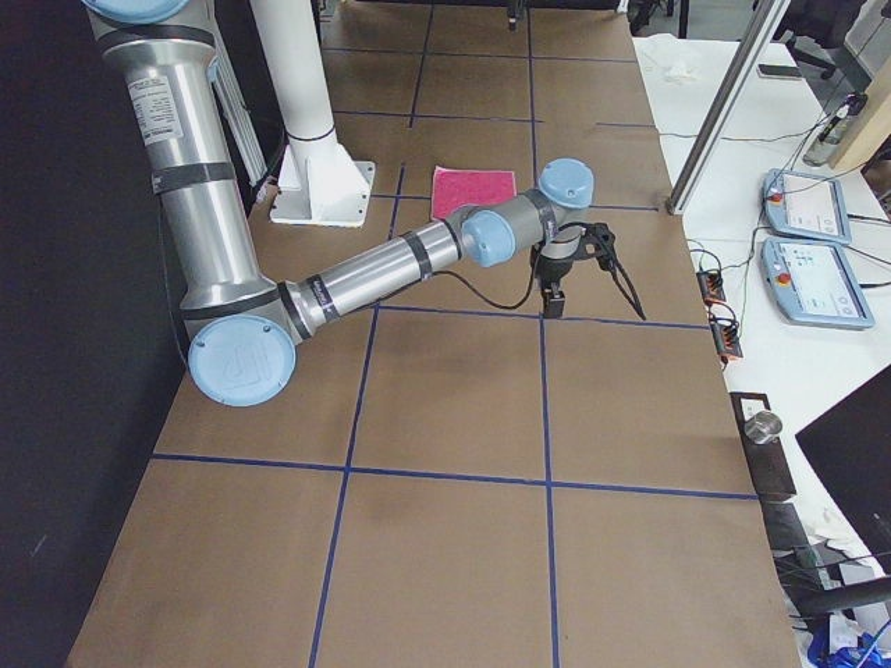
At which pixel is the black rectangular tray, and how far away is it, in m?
(767, 464), 1.068 m
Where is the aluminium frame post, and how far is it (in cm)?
(749, 61), 107.2 cm
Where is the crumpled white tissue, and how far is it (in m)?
(674, 74), 2.040 m
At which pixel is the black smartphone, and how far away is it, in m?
(771, 70), 2.048 m
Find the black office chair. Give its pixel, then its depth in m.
(819, 28), 2.983 m
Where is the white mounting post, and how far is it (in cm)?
(319, 183), 136.0 cm
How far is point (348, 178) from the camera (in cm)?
142.1
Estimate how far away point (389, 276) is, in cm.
79.7
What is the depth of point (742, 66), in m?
1.09
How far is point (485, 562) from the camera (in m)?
0.93
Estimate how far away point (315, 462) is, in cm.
103.3
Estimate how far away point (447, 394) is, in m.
1.12
